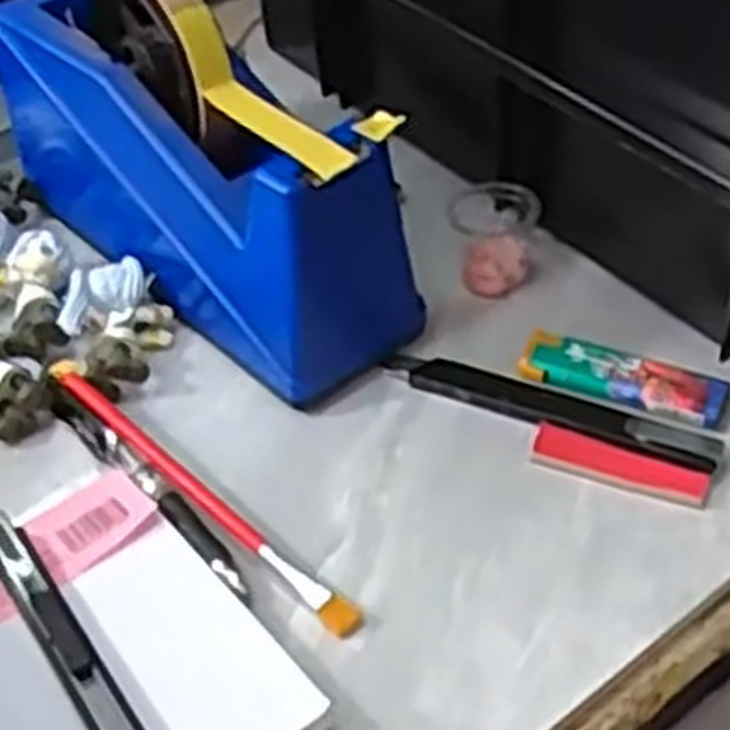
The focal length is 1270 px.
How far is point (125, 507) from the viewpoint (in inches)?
17.52

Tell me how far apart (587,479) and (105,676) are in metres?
0.184

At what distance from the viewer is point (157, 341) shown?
0.517 meters

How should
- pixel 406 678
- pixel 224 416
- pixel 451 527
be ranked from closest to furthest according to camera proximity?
pixel 406 678, pixel 451 527, pixel 224 416

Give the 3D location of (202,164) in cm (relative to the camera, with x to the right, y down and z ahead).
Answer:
(-6.1, -7.4, 47.9)

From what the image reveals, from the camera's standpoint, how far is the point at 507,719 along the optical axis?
392mm

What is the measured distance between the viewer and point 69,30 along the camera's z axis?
0.502 m

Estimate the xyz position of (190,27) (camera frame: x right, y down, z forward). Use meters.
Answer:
(-0.063, -0.123, 0.470)

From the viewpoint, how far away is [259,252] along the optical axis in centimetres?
45.7

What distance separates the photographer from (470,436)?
47.4cm

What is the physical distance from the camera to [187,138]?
0.483 m

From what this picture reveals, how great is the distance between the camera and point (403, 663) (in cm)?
40.8

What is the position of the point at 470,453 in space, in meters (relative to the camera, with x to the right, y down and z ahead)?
(0.039, 0.033, 0.467)

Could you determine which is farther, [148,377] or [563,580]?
[148,377]

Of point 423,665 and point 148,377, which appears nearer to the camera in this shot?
point 423,665

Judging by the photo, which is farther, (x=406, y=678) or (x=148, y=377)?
(x=148, y=377)

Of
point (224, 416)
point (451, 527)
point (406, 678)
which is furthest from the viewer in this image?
point (224, 416)

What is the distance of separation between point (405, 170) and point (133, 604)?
9.14 inches

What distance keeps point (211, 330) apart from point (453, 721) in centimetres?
20.5

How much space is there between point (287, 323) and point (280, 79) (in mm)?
229

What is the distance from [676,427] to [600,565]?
0.219 feet

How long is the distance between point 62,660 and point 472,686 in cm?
13.0

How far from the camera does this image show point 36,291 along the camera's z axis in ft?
1.693
